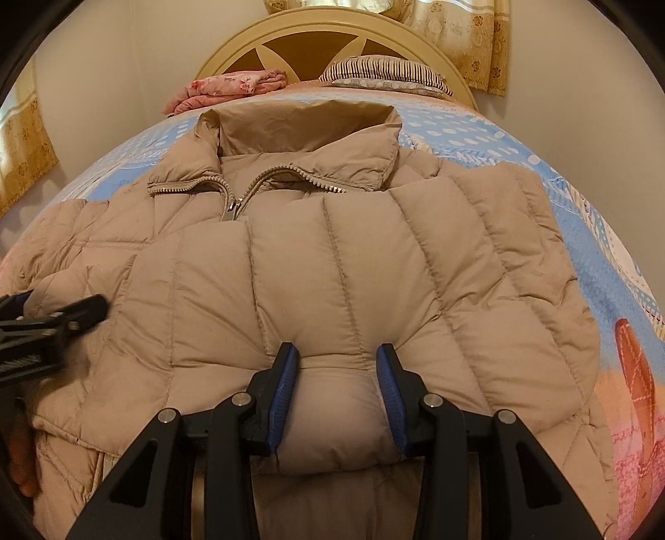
distance from the quilted jacket located at <333, 258> to the spot at pixel <432, 221> is roughly 5.8 centimetres
Looking through the camera, the quilted jacket located at <333, 258> is about 12.1 centimetres away.
The camera is separated from the spot at pixel <210, 288> by 11.4 centimetres.
The spot at pixel <460, 87> and the spot at pixel <138, 346> differ in depth, and the closer of them is the spot at pixel <138, 346>.
Going straight from the spot at pixel <210, 288> to the spot at pixel <460, 87> covers 158.3 centimetres.
From the lens, the spot at pixel <350, 451> is about 7.4 centimetres away.
In the depth comparison of the spot at pixel <315, 342> and the spot at pixel <432, 221>, the closer one is the spot at pixel <315, 342>.
Along the camera's viewing axis, the spot at pixel <533, 406> is 6.6 centimetres out.
